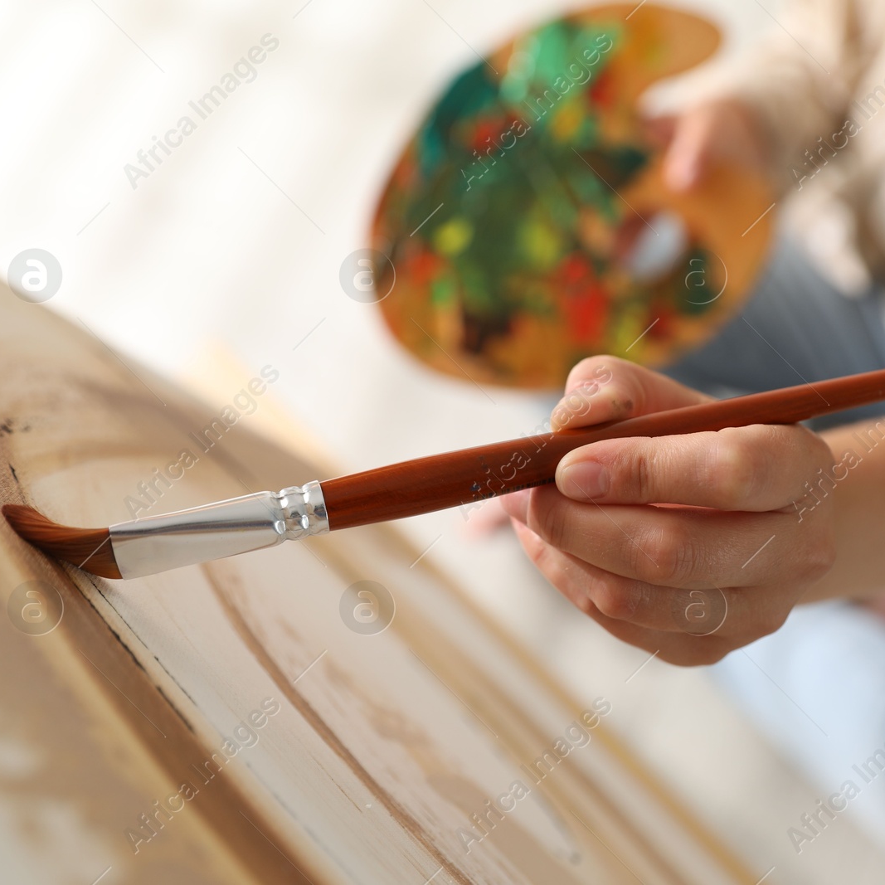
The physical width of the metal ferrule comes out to one centimetre.
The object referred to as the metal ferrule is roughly four centimetres long.
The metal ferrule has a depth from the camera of twenty-three centimetres.
